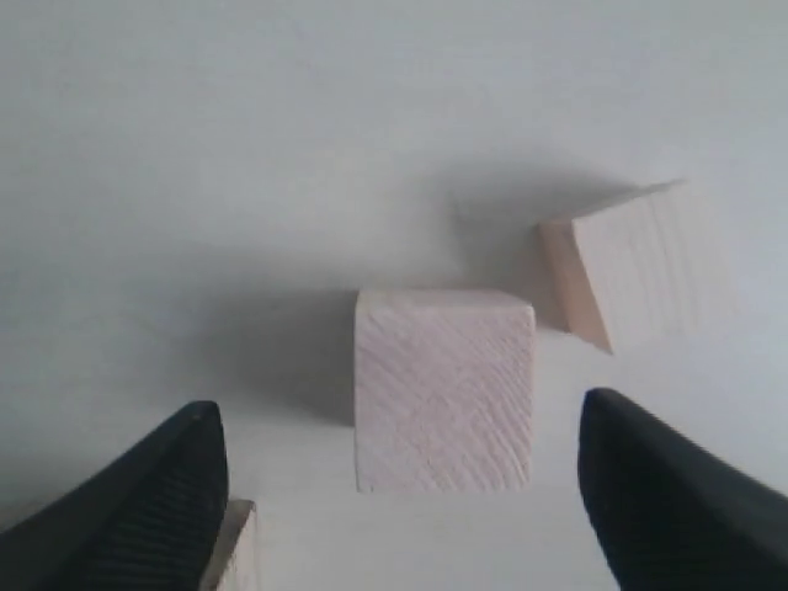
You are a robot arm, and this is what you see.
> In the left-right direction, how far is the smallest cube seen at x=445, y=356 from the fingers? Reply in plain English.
The horizontal offset in the image from the tool tip to the smallest cube seen at x=445, y=356 is 0.5 inches to the right.
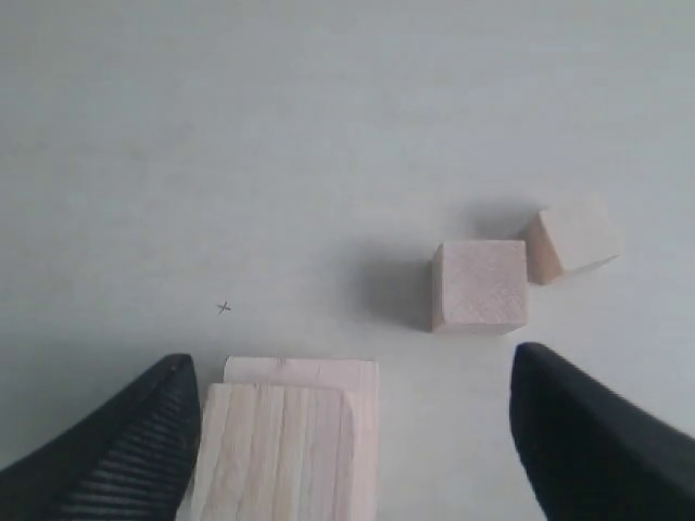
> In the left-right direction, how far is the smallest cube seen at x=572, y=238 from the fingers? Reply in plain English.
The horizontal offset in the image from the tool tip to the smallest cube seen at x=572, y=238 is 5.5 inches to the right.
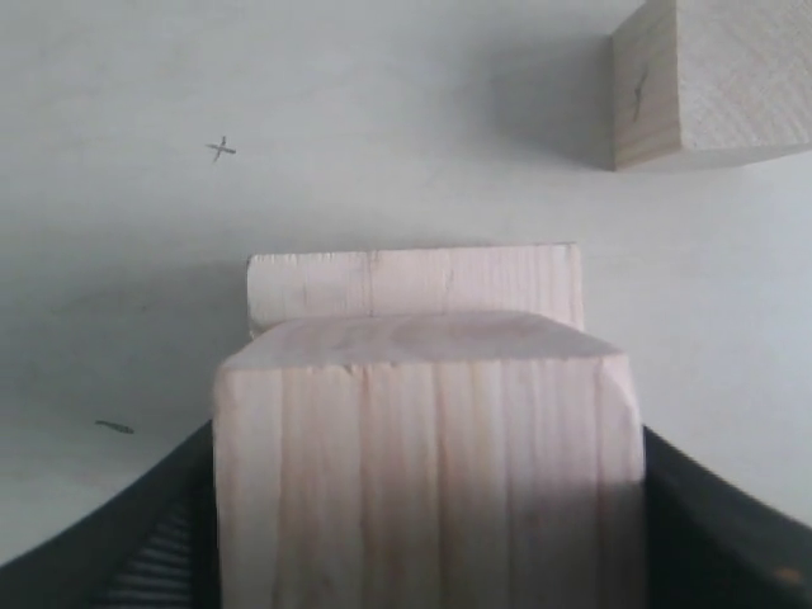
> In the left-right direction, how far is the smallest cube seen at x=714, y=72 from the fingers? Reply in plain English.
The horizontal offset in the image from the tool tip to the smallest cube seen at x=714, y=72 is 3.4 inches to the right.
